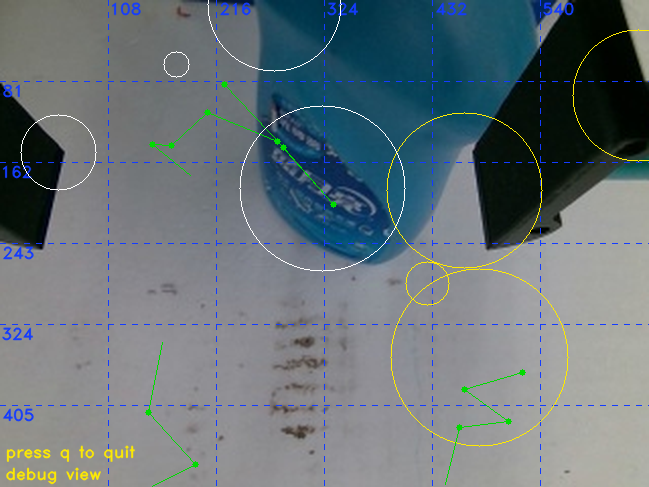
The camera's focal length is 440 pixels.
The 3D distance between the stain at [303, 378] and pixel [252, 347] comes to 3 cm.
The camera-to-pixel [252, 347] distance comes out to 24 cm.
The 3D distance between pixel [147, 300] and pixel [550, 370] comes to 22 cm.
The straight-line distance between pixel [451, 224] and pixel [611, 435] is 14 cm.
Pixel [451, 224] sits 26 cm from the camera.
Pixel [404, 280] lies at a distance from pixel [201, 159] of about 14 cm.
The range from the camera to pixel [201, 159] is 26 cm.
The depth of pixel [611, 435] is 24 cm.
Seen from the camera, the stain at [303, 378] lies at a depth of 23 cm.
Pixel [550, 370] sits 24 cm from the camera.
